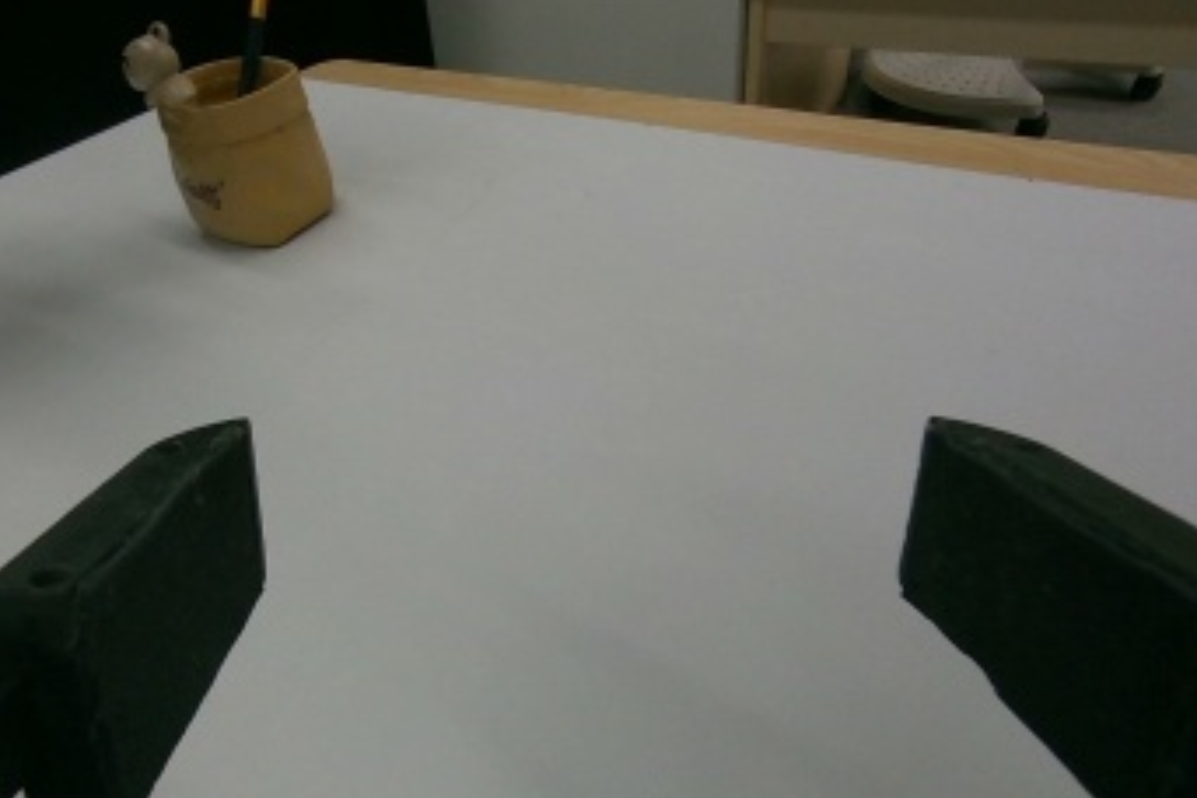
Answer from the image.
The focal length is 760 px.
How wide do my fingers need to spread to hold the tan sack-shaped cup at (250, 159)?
7.4 centimeters
